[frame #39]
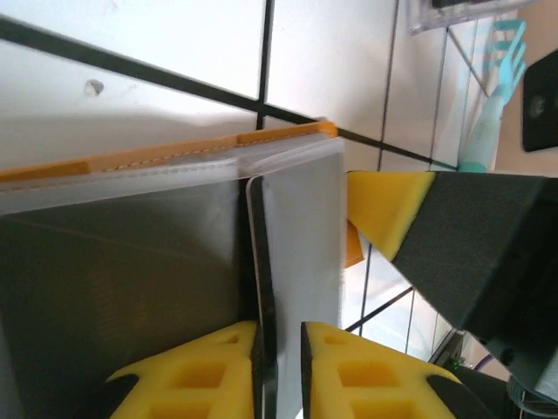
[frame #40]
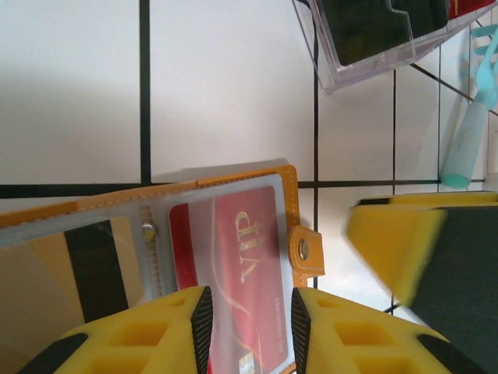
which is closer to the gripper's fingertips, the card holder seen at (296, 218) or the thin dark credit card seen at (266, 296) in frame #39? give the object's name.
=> the thin dark credit card
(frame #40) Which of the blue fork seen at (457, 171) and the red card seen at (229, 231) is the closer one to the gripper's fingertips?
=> the red card
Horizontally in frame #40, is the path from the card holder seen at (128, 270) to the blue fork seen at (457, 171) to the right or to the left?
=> right
